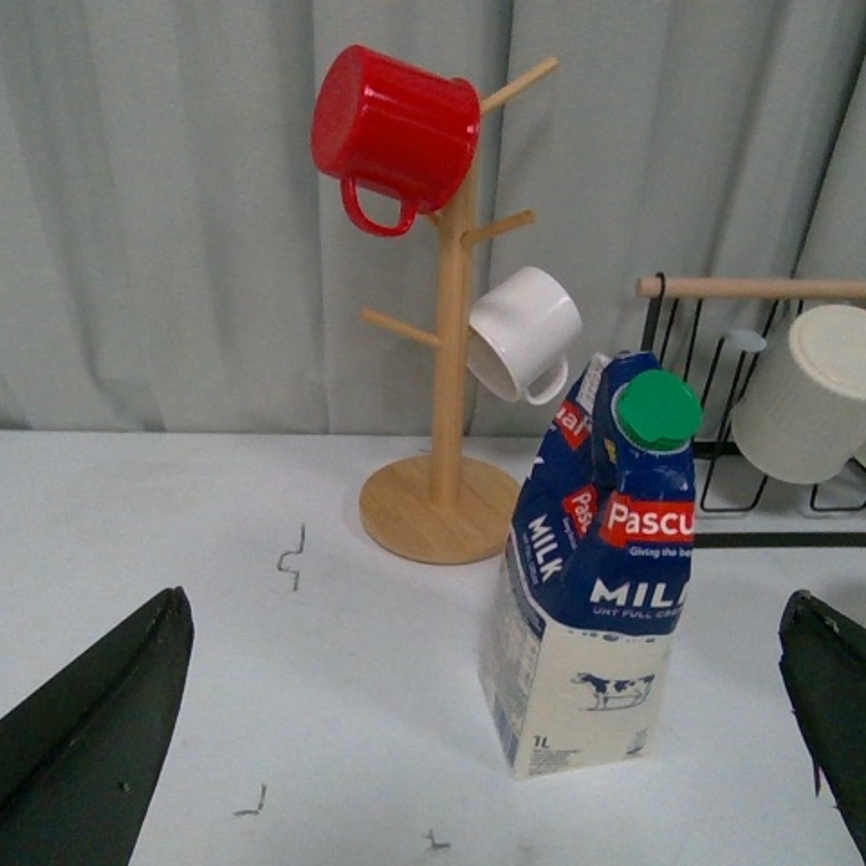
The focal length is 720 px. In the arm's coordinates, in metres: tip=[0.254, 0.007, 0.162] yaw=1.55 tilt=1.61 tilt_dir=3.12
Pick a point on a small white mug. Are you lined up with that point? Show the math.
Small white mug: pixel (838, 370)
Going straight down, the gripper lands: below the picture
Gap right in the picture ≈ 0.252 m
Gap up in the picture ≈ 0.318 m
Picture right, in the arm's axes = (cos(yaw), sin(yaw)) = (cos(1.55), sin(1.55)) = (0.021, 1.000)
Picture up, in the arm's axes = (-sin(yaw), cos(yaw)) = (-1.000, 0.021)
Move = gap right · picture right + gap up · picture up = 0.252 · (0.021, 1.000) + 0.318 · (-1.000, 0.021) = (-0.313, 0.259) m
New position = tip + move = (0.254, 0.007) + (-0.313, 0.259) = (-0.059, 0.266) m
Length of the move = √((-0.313)² + 0.259²) = 0.406 m
Lined up (within 0.02 m)? 0.406 ≥ 0.02, so no
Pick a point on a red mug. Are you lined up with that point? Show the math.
Red mug: pixel (394, 125)
Going straight down, the gripper lands: below the picture
Gap right in the picture ≈ -0.017 m
Gap up in the picture ≈ 0.322 m
Picture right, in the arm's axes = (cos(yaw), sin(yaw)) = (cos(1.55), sin(1.55)) = (0.021, 1.000)
Picture up, in the arm's axes = (-sin(yaw), cos(yaw)) = (-1.000, 0.021)
Move = gap right · picture right + gap up · picture up = -0.017 · (0.021, 1.000) + 0.322 · (-1.000, 0.021) = (-0.322, -0.010) m
New position = tip + move = (0.254, 0.007) + (-0.322, -0.010) = (-0.068, -0.003) m
Length of the move = √((-0.322)² + (-0.010)²) = 0.322 m
Lined up (within 0.02 m)? 0.322 ≥ 0.02, so no
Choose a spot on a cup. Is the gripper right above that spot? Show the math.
Cup: pixel (525, 323)
Going straight down, the gripper lands: below the picture
Gap right in the picture ≈ 0.073 m
Gap up in the picture ≈ 0.380 m
Picture right, in the arm's axes = (cos(yaw), sin(yaw)) = (cos(1.55), sin(1.55)) = (0.021, 1.000)
Picture up, in the arm's axes = (-sin(yaw), cos(yaw)) = (-1.000, 0.021)
Move = gap right · picture right + gap up · picture up = 0.073 · (0.021, 1.000) + 0.380 · (-1.000, 0.021) = (-0.378, 0.081) m
New position = tip + move = (0.254, 0.007) + (-0.378, 0.081) = (-0.124, 0.088) m
Length of the move = √((-0.378)² + 0.081²) = 0.387 m
Lined up (within 0.02 m)? 0.387 ≥ 0.02, so no
